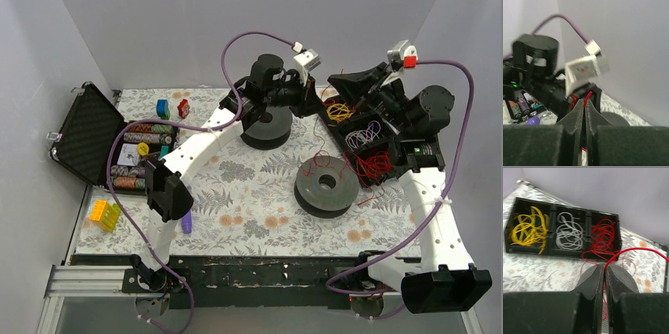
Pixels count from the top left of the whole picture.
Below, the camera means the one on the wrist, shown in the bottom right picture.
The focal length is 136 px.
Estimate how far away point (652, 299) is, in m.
0.03
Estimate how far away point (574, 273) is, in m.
0.46
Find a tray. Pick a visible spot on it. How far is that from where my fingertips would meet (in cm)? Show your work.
Where the fingertips would meet: at (604, 268), depth ~ 14.9 cm
Tray: at (550, 252), depth ~ 43.0 cm
Forward = object depth - fingertip depth = 43.0 - 14.9 = 28.1 cm
Right of the fingertips ~ -17.6 cm
Down from the fingertips ~ -1.6 cm
Straight-line distance = sqrt(forward**2 + right**2 + down**2) = sqrt(28.1**2 + (-17.6)**2 + (-1.6)**2) = 33.2 cm
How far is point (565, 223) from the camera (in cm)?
51.6
